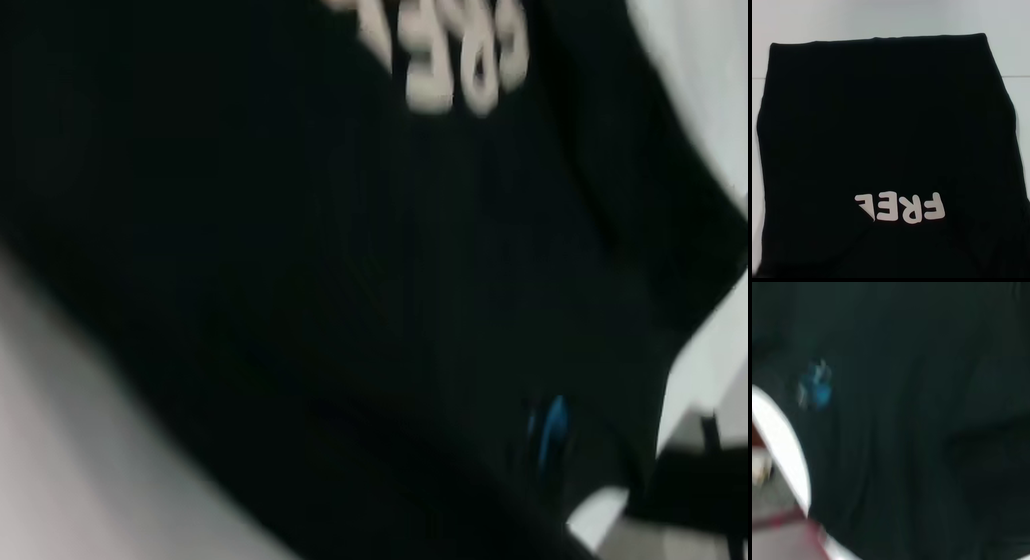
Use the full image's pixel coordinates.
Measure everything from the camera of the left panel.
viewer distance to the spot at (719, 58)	676mm
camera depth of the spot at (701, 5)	646mm
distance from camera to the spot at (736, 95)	708mm
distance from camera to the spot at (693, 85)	594mm
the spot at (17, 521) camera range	159mm
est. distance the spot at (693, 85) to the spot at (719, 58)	106mm
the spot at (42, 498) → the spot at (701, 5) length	635mm
